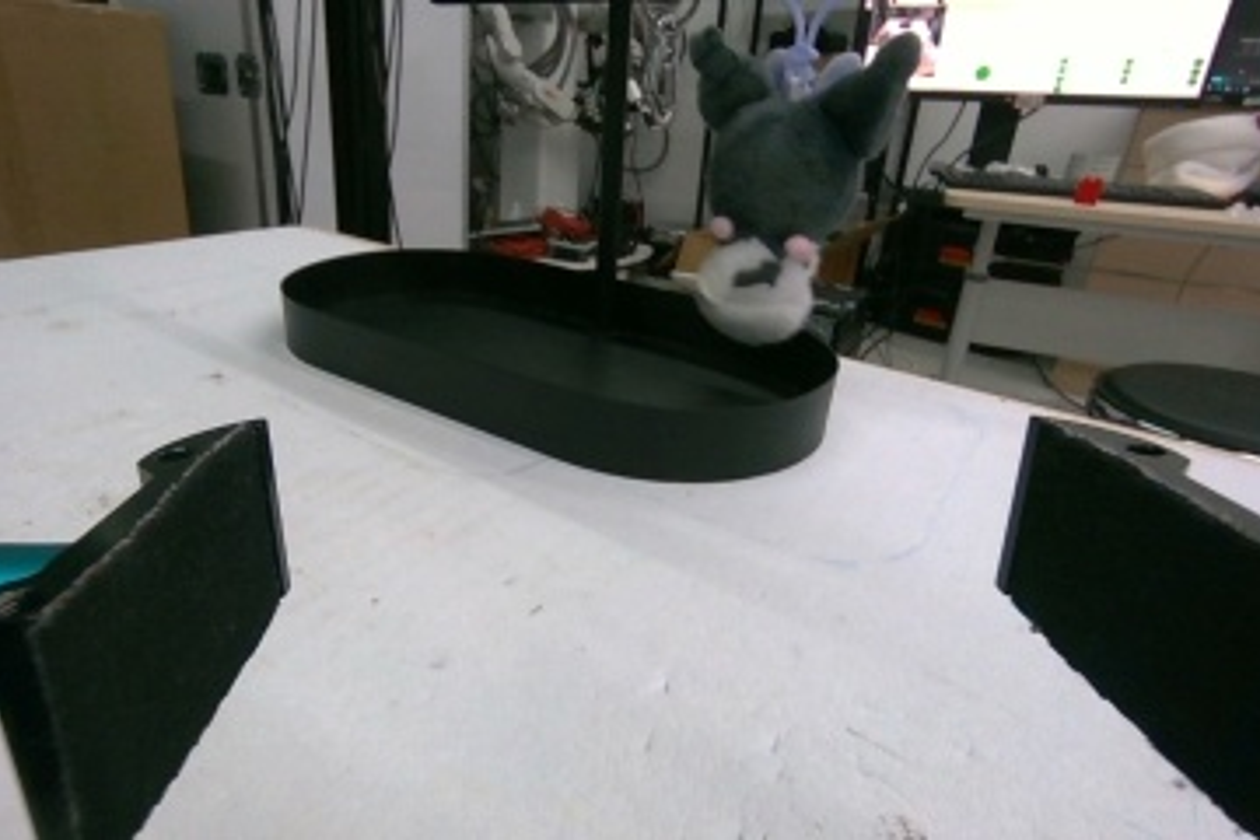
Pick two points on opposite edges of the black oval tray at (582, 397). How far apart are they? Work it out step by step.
Actual size ≈ 25.3 cm
Edges: (283, 304), (824, 421)
Size in the image = √((824 − 283)² + (421 − 304)²) = 554 px
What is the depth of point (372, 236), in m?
1.457
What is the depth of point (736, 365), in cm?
38.6
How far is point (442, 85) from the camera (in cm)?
259.1
